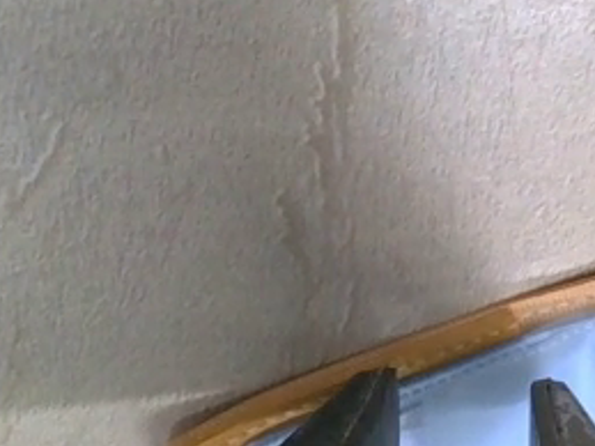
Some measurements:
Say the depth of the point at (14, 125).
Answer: 121 millimeters
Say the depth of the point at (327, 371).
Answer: 152 millimeters
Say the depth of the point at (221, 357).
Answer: 147 millimeters
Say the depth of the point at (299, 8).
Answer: 117 millimeters
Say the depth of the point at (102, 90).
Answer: 120 millimeters
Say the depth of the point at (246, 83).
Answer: 122 millimeters
